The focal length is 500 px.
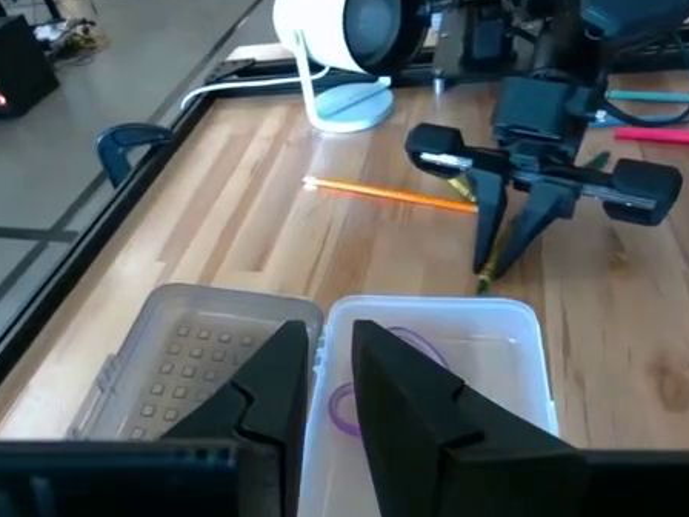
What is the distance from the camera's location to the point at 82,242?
48.0 cm

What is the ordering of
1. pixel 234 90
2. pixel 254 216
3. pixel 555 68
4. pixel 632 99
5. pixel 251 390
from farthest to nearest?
pixel 234 90 → pixel 632 99 → pixel 254 216 → pixel 555 68 → pixel 251 390

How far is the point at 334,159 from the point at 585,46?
0.271 metres

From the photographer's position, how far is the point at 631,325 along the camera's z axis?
1.151 ft

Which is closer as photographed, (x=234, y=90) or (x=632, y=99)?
(x=632, y=99)

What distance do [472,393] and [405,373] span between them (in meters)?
0.011

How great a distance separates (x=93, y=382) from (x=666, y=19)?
17.97 inches

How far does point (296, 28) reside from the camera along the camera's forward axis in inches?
20.92

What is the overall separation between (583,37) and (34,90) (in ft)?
12.788

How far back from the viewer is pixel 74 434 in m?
0.335

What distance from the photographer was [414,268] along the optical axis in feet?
1.362

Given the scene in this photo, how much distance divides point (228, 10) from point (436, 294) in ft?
14.598

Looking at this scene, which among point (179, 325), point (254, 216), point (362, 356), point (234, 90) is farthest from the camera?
point (234, 90)

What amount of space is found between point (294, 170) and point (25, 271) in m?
1.776

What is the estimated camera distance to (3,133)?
2.935m

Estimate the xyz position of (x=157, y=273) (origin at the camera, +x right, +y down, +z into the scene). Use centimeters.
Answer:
(-17.7, 1.4, 45.4)

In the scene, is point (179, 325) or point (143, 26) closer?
point (179, 325)

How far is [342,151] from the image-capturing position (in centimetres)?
55.9

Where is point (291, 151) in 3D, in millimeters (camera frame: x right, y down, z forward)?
(-62, -124, 574)

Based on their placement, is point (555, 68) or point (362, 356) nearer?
point (362, 356)

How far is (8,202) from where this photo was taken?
2272mm

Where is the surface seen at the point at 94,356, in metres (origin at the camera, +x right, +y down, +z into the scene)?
(-0.206, 0.081, 0.389)

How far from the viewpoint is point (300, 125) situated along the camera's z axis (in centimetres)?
61.6
